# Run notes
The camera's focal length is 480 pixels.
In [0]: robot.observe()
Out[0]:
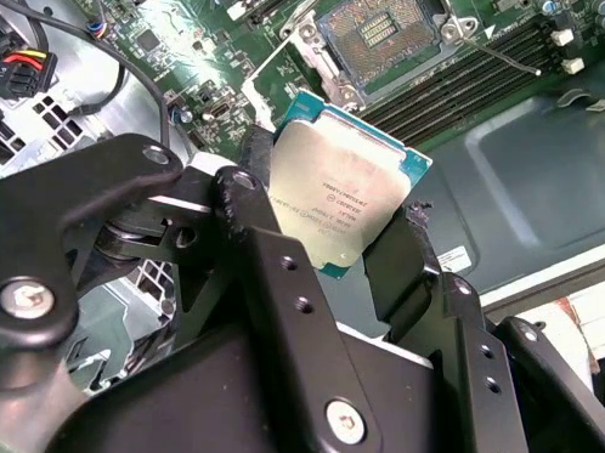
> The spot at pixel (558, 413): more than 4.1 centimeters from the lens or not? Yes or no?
yes
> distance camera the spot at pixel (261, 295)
7.7 centimeters
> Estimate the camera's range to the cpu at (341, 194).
14.6 centimeters
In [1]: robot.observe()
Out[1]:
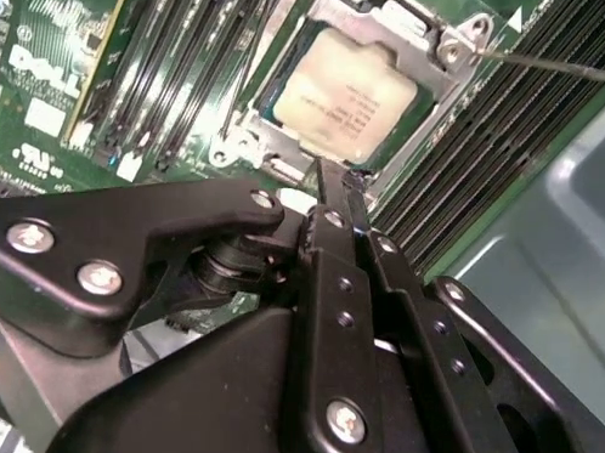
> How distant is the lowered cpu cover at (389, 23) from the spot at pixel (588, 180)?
10.0 centimeters
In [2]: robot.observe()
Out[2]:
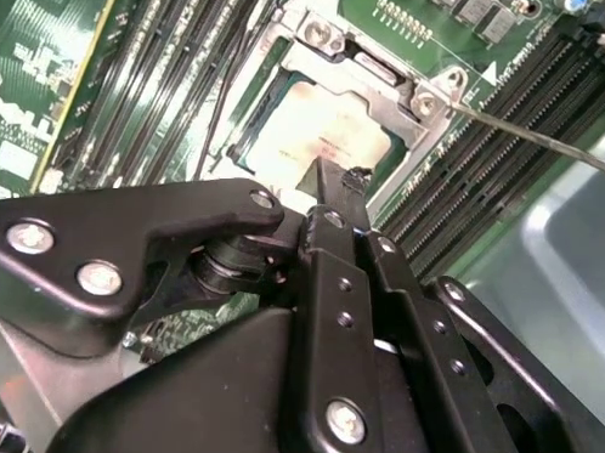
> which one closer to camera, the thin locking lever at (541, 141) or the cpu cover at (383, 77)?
the thin locking lever
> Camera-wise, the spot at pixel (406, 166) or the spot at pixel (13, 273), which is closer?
the spot at pixel (13, 273)
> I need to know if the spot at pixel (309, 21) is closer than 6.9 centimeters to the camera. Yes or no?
no
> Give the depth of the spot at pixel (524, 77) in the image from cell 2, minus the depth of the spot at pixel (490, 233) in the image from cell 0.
-8.2 centimeters
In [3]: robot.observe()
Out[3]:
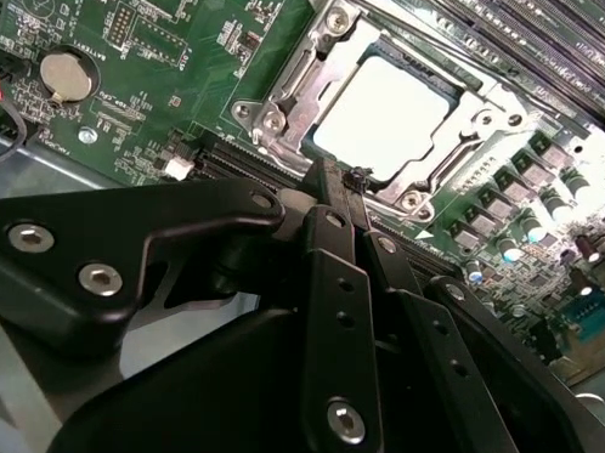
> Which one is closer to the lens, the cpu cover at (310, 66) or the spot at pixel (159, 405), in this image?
the spot at pixel (159, 405)
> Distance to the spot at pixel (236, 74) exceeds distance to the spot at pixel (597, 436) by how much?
9.7 centimeters
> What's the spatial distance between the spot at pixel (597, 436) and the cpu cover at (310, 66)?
14.1 centimeters
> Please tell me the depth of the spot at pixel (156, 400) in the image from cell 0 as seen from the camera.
6.0 centimeters
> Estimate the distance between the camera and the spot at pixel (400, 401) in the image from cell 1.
8.1 centimeters
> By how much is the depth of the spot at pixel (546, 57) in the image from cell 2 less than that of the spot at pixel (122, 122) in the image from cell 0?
17.5 centimeters
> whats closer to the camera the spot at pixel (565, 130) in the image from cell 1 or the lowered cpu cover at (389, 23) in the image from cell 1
the lowered cpu cover at (389, 23) in the image from cell 1
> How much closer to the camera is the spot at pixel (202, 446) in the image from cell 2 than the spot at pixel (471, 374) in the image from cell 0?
2.7 centimeters
